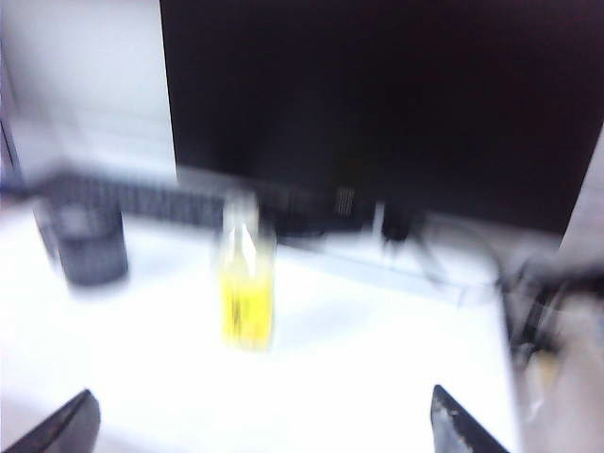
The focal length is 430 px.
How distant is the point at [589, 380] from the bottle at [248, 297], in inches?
17 in
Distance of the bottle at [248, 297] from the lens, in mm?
405 mm
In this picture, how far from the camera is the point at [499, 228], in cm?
54 cm
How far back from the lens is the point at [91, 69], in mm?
758 mm
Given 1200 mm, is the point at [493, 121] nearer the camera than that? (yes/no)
Yes
